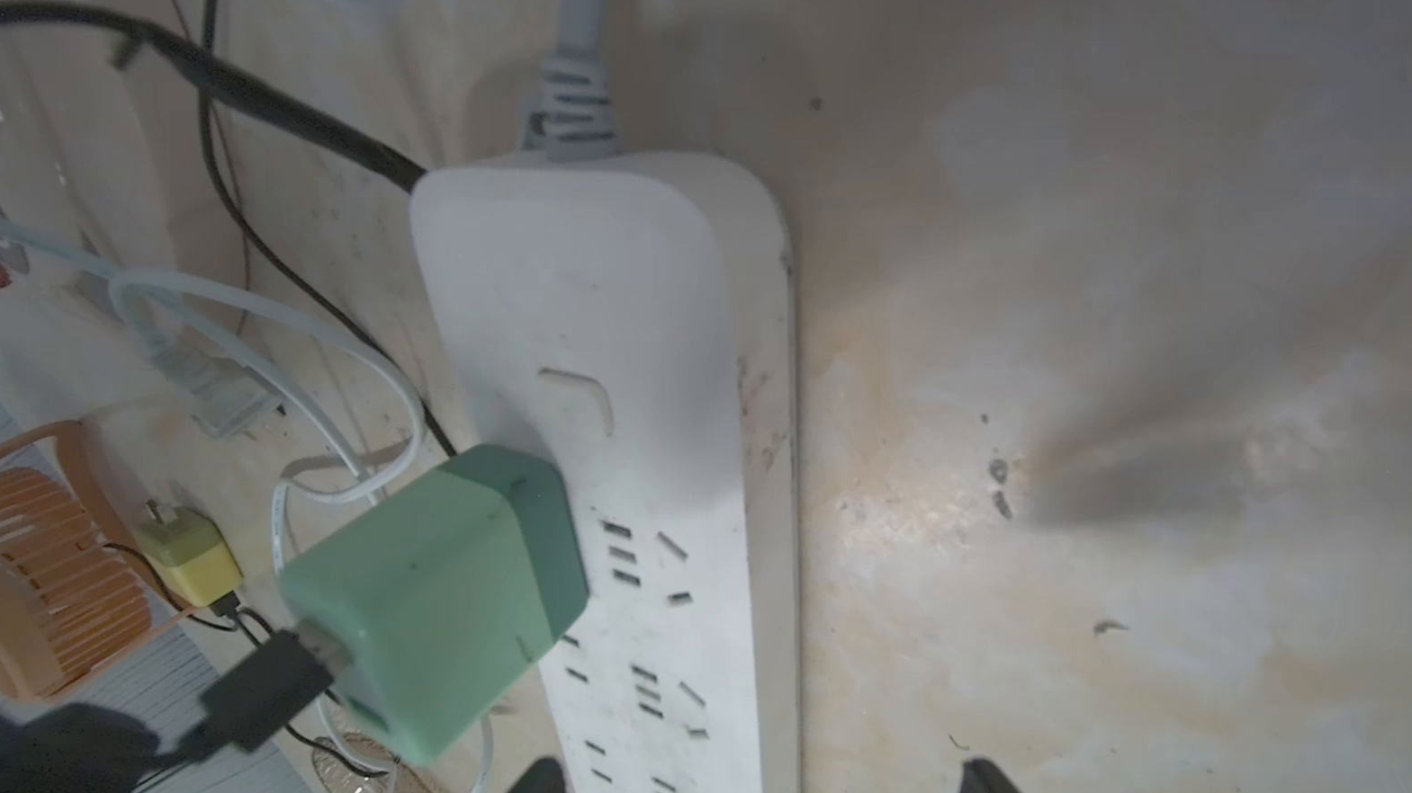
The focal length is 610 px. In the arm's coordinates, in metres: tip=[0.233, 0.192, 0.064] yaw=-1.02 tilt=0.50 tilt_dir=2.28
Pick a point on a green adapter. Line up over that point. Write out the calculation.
Green adapter: at (447, 587)
Where the gripper would land: (880, 547)
Error right in the image ≈ -0.059 m
Error up in the image ≈ 0.013 m, after correcting for the viewing angle (in raw pixels, the point is below the landing spot)
Image right, in the arm's axes = (cos(yaw), sin(yaw)) = (cos(-1.02), sin(-1.02)) = (0.523, -0.852)
Image up, in the arm's axes = (-sin(yaw), cos(yaw)) = (0.852, 0.523)
Move = error right × image right + error up × image up = -0.059 × (0.523, -0.852) + 0.013 × (0.852, 0.523) = (-0.020, 0.057) m
Goal = tip + move = (0.233, 0.192) + (-0.020, 0.057) = (0.213, 0.249) m
Length of the move = √((-0.020)² + 0.057²) = 0.060 m
Lined up before moving (within 0.02 m)? 0.060 ≥ 0.02, so no
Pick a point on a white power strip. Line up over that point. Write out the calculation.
White power strip: at (609, 276)
Where the gripper would land: (880, 547)
Error right in the image ≈ -0.040 m
Error up in the image ≈ 0.060 m
Image right, in the arm's axes = (cos(yaw), sin(yaw)) = (cos(-1.02), sin(-1.02)) = (0.523, -0.852)
Image up, in the arm's axes = (-sin(yaw), cos(yaw)) = (0.852, 0.523)
Move = error right × image right + error up × image up = -0.040 × (0.523, -0.852) + 0.060 × (0.852, 0.523) = (0.030, 0.065) m
Goal = tip + move = (0.233, 0.192) + (0.030, 0.065) = (0.263, 0.257) m
Length of the move = √(0.030² + 0.065²) = 0.072 m
Lined up before moving (within 0.02 m)? 0.072 ≥ 0.02, so no
